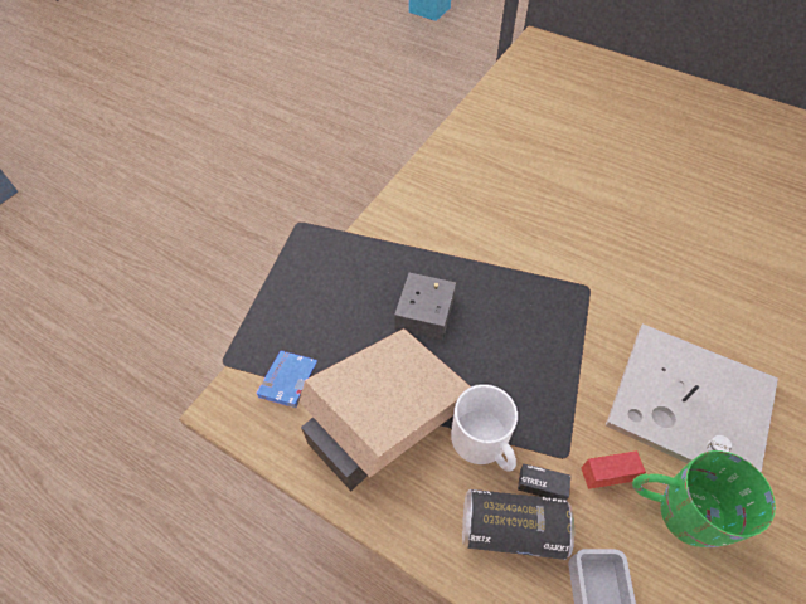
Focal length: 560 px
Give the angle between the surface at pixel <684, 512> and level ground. 88°
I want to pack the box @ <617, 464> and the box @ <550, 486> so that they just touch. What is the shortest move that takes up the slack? 1 in
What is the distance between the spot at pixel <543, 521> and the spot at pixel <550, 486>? 3 in
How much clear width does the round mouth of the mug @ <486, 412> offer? 3 in
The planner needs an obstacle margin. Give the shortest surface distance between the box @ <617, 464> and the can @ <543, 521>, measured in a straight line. 2 in
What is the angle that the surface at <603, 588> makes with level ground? 0°
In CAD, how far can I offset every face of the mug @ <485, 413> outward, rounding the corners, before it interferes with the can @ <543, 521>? 1 in
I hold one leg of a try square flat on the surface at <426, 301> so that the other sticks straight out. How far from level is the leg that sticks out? 89°
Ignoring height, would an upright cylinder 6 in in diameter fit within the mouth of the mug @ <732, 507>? Nope
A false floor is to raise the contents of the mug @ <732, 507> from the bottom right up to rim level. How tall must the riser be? 4 in
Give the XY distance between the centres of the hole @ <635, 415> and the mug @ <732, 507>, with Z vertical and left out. 5 in
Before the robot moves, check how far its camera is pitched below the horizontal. 56°
